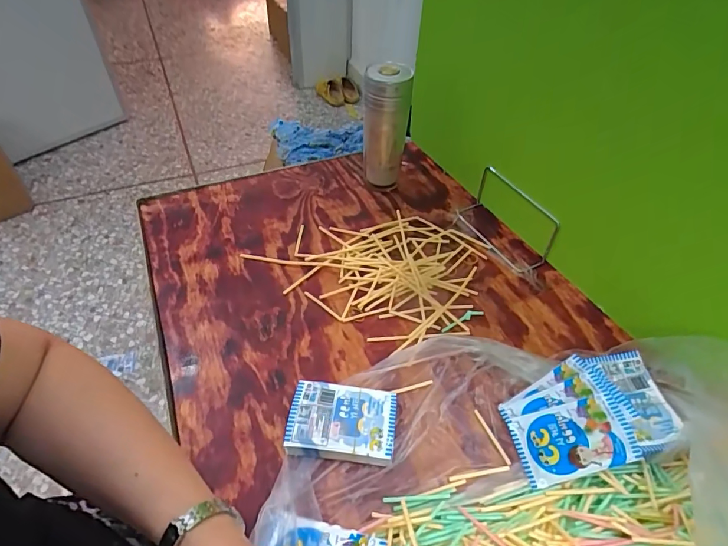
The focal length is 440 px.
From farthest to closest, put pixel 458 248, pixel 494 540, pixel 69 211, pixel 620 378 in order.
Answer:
pixel 69 211 > pixel 458 248 > pixel 620 378 > pixel 494 540

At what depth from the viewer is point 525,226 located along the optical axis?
75.1 centimetres

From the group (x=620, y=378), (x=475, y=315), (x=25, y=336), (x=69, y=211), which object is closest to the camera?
(x=25, y=336)

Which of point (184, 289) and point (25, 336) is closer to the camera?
point (25, 336)

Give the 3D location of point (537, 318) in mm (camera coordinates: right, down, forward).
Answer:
(221, 57, 559)

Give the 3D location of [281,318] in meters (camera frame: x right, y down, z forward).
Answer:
(-0.104, 0.057, 0.552)

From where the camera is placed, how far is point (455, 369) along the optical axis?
499 millimetres

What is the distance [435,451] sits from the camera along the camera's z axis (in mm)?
440

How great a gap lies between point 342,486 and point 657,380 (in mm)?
345

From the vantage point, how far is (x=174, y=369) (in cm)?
50.5

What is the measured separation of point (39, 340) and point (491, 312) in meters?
0.466

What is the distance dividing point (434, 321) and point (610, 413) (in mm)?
207

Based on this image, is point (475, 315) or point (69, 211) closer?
point (475, 315)

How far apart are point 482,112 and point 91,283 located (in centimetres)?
130.9

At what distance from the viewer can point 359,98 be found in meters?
2.067

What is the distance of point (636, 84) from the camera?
665 millimetres

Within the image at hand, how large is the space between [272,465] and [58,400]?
0.205 m

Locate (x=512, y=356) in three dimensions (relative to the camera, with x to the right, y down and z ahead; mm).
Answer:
(163, 92, 484)

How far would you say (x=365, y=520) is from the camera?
1.283 ft

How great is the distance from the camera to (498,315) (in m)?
0.560

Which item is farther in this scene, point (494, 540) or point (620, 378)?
point (620, 378)

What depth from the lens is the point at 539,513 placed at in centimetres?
39.0

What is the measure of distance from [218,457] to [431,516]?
0.214m
